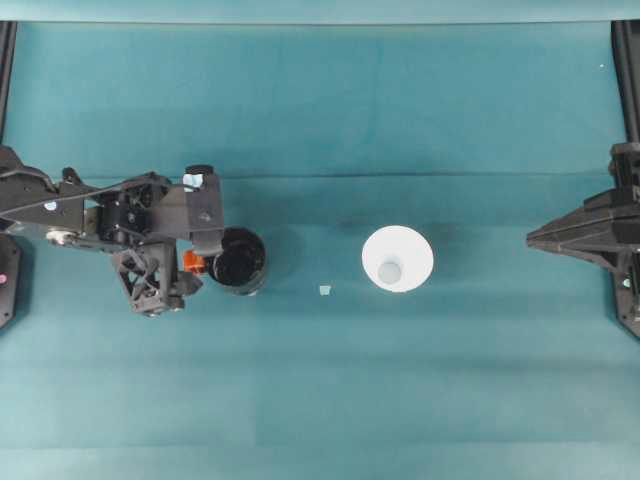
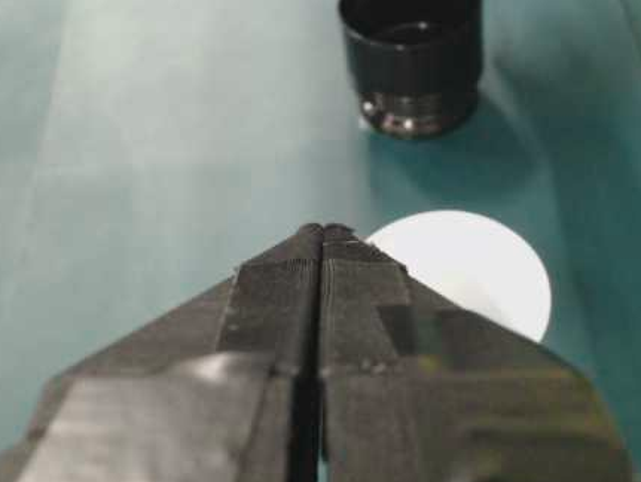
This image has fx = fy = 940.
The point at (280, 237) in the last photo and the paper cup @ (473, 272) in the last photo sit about 121 millimeters from each other.
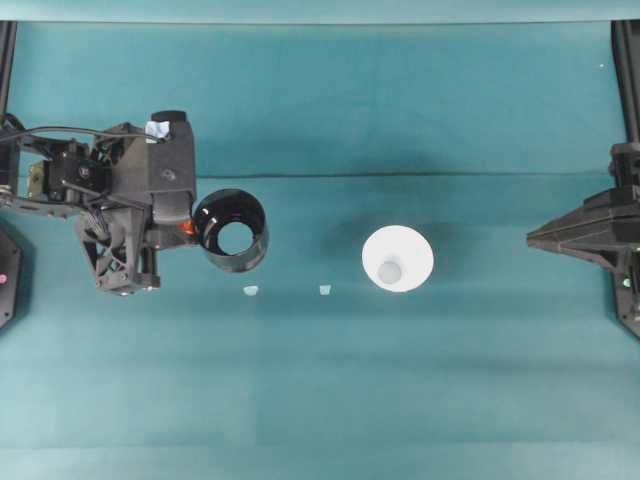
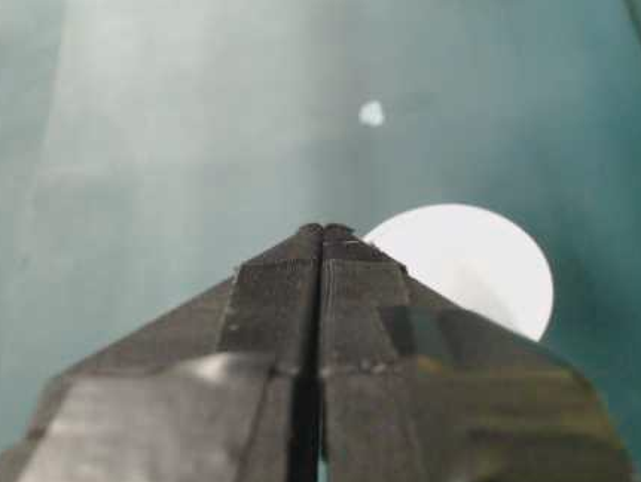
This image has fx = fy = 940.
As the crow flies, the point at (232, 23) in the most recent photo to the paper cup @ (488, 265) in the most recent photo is 281 millimeters.
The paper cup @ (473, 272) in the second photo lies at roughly 362 millimeters from the camera.
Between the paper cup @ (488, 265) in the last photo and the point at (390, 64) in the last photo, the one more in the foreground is the paper cup @ (488, 265) in the last photo.
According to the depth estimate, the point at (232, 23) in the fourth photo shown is 568 millimeters from the camera.
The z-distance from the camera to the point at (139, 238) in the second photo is 468 millimeters.
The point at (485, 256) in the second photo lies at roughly 354 millimeters from the camera.
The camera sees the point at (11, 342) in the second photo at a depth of 439 millimeters.
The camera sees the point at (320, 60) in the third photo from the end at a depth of 536 millimeters.
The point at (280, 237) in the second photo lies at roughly 453 millimeters from the camera.
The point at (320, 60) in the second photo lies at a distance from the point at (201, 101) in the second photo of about 72 millimeters.
